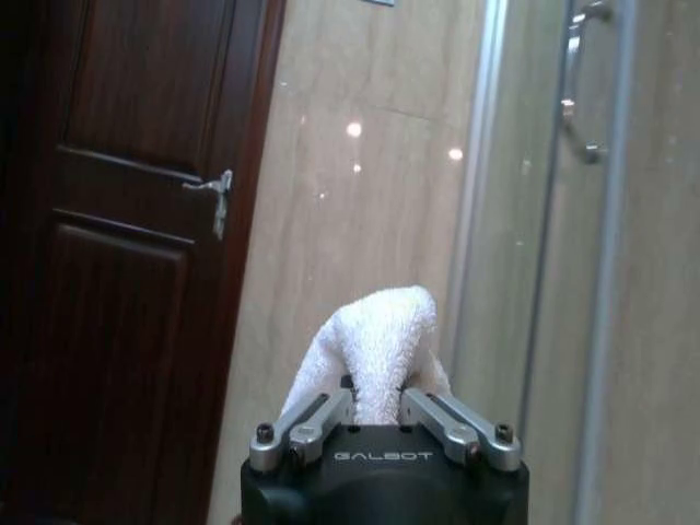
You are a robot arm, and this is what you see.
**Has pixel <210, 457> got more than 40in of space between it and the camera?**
nope

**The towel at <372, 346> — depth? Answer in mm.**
approx. 192mm

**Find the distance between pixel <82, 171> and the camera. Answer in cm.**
approx. 102.4cm

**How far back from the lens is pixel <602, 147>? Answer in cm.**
approx. 44.2cm

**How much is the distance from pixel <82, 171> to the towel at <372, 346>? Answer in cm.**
approx. 118.0cm

